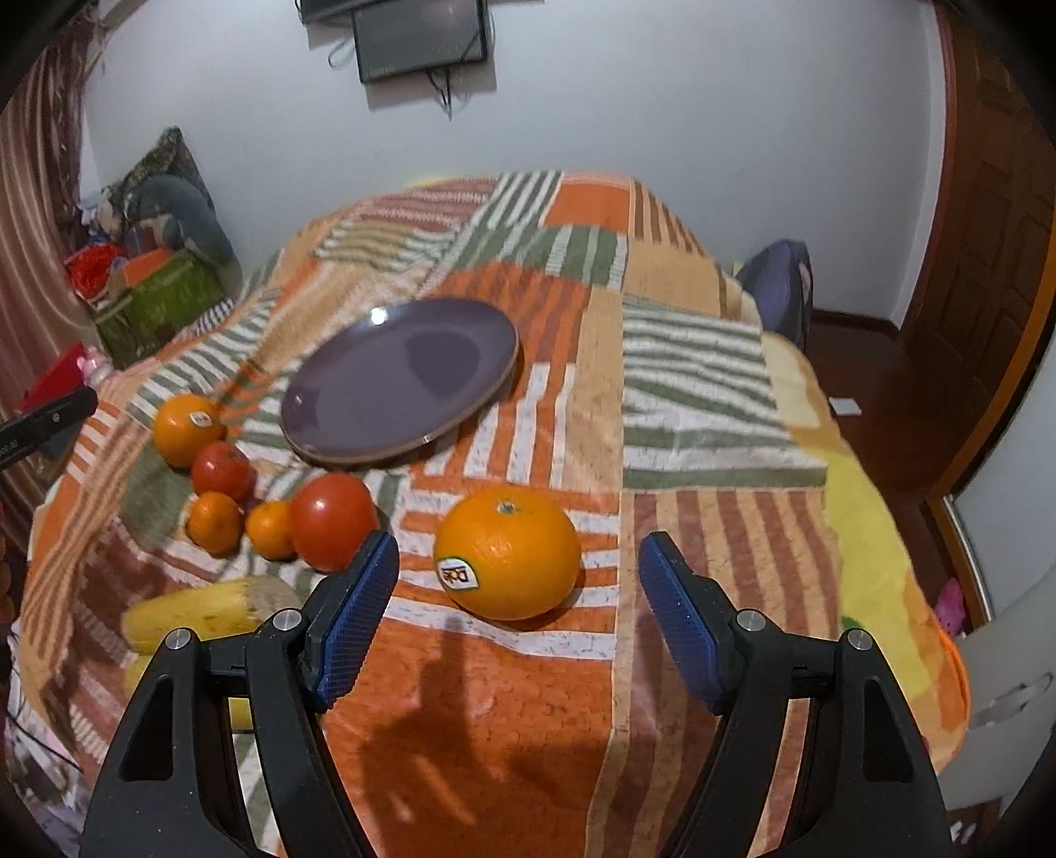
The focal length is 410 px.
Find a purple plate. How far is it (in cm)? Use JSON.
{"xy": [396, 377], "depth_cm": 30.8}
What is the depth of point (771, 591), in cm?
15.4
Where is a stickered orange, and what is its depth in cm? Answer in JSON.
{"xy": [509, 550], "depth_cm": 14.9}
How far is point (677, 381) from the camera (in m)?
0.261
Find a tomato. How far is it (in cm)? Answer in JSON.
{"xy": [334, 519], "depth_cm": 17.2}
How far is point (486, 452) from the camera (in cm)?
23.6
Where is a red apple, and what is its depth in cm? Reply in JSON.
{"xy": [223, 470], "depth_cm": 21.6}
